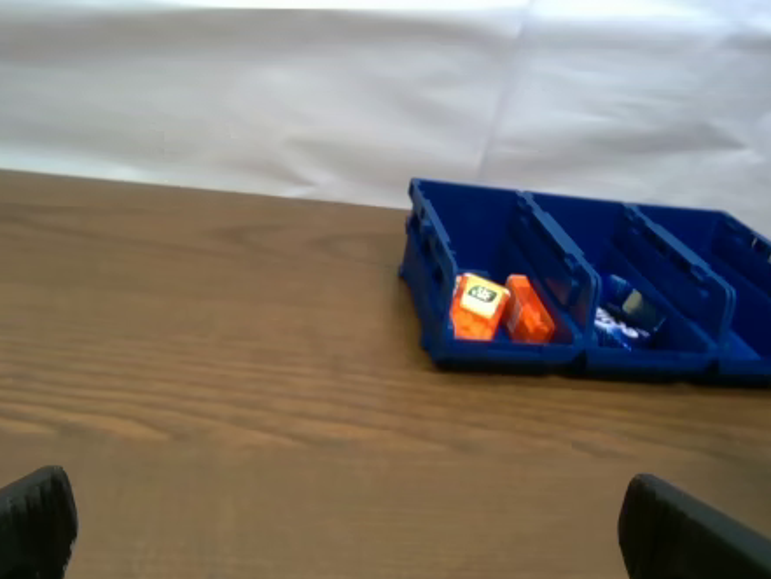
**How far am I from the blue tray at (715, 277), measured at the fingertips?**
I estimate 396 mm.

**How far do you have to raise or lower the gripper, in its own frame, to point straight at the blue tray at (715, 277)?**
Move the gripper 86 mm down.

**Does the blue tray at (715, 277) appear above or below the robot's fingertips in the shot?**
In the shot, the blue tray at (715, 277) is above the robot's fingertips.

